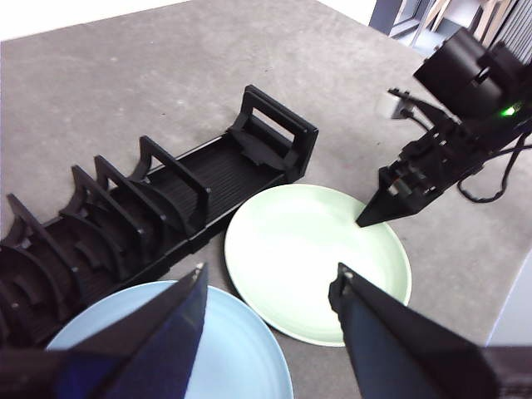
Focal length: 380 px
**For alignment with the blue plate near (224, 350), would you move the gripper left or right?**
To bring the tool in line with the blue plate near (224, 350), nudge it left.

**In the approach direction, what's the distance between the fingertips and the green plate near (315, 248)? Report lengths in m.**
Along the tool axis, the green plate near (315, 248) sits beyond the tool tip by 0.270 m.

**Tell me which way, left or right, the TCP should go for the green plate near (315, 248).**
In the photo, the green plate near (315, 248) is found to the right of the gripper.

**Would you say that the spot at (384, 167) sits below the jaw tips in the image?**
No.

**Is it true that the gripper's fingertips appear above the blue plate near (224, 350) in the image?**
Yes.

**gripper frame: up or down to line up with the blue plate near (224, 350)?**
In gripper coordinates, pointing straight at the blue plate near (224, 350) requires the gripper to move down.

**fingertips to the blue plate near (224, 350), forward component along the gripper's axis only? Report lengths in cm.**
In the gripper's forward direction, the gap from the tips to the blue plate near (224, 350) measures 15.2 cm.

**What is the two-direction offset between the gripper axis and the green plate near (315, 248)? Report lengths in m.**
The alignment correction needed for the green plate near (315, 248) in the gripper's own frame is 0.049 m right and 0.132 m down.

